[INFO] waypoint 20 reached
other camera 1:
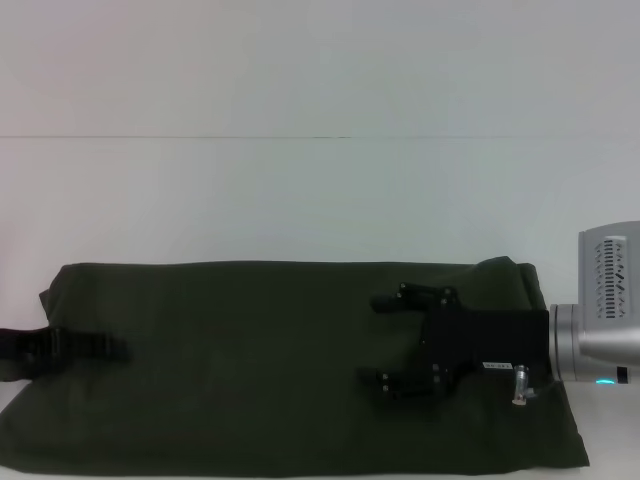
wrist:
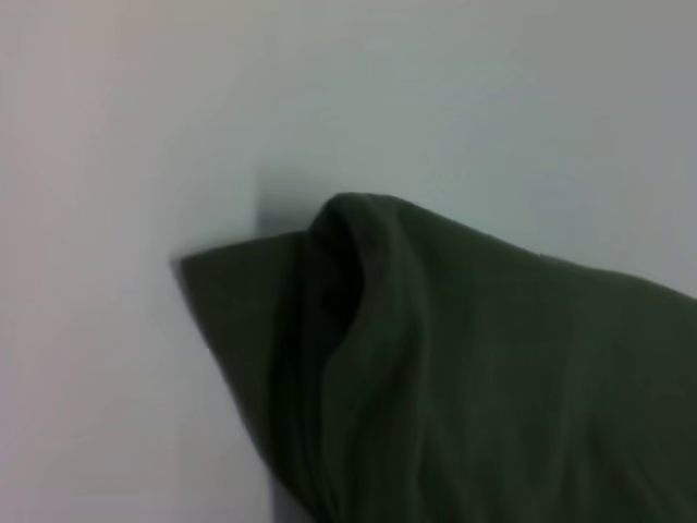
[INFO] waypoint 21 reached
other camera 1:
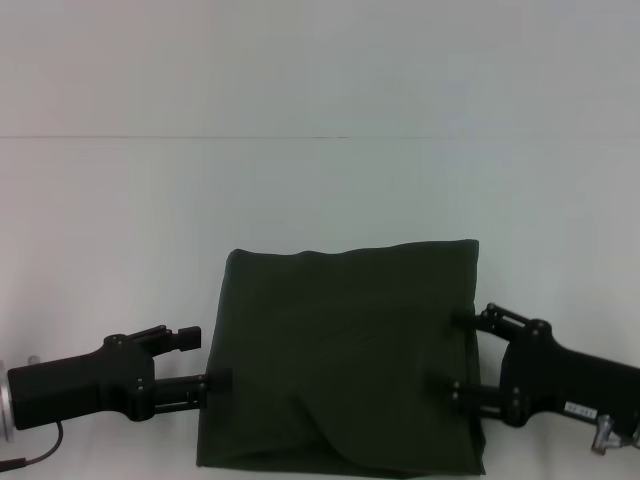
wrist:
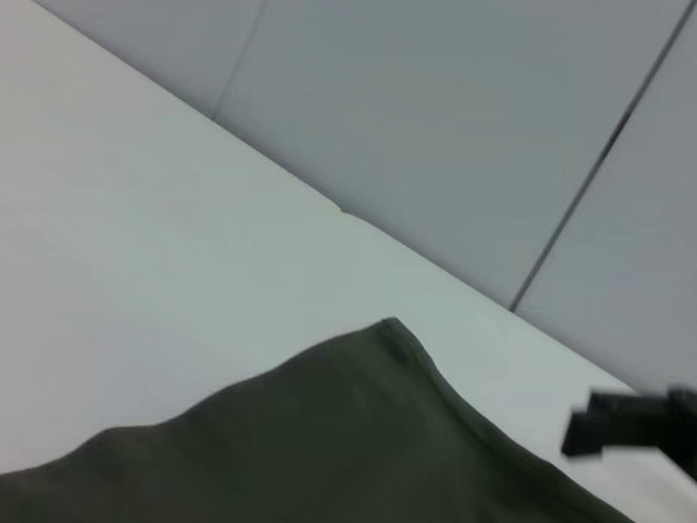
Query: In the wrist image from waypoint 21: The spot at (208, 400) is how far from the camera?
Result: 44.5 cm.
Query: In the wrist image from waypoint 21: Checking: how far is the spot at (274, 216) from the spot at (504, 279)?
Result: 22.6 cm.
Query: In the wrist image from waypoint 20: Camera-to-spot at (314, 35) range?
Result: 25.8 cm.
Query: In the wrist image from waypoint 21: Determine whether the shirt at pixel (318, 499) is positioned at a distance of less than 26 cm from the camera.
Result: No.
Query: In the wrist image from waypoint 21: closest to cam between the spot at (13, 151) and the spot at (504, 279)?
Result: The spot at (13, 151).
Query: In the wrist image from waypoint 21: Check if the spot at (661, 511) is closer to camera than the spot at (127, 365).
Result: No.
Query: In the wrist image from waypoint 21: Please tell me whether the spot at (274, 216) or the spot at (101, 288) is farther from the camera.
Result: The spot at (274, 216).
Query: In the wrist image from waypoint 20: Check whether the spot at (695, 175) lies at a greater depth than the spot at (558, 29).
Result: Yes.
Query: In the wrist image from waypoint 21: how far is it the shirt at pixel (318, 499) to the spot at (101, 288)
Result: 17.1 cm.
